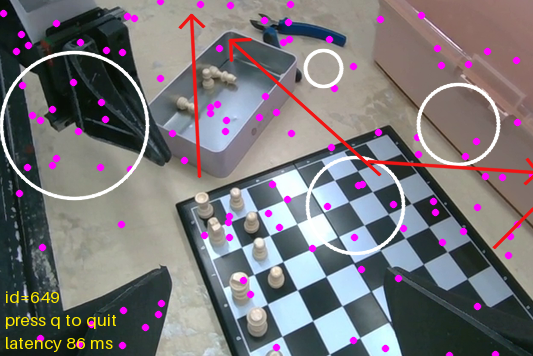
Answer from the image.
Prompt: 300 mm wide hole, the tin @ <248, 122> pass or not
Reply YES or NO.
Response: YES

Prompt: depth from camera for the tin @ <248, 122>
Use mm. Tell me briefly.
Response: About 432 mm from the camera.

